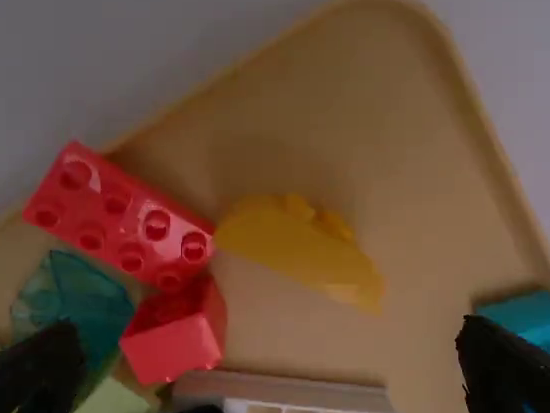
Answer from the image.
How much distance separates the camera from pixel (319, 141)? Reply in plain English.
The camera is 15.5 centimetres from pixel (319, 141).

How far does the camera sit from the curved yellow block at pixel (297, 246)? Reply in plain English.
Its depth is about 13.5 centimetres.

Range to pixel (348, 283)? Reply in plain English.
Looks like 13.9 centimetres.

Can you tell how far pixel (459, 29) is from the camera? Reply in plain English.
It's 15.1 centimetres away.

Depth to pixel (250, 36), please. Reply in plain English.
Around 14.7 centimetres.

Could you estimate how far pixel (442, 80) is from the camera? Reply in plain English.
The camera is 15.1 centimetres from pixel (442, 80).

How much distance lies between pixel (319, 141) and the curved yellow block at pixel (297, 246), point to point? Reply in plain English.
It comes to 4.6 centimetres.

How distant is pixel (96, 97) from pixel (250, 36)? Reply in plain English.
~6.4 centimetres

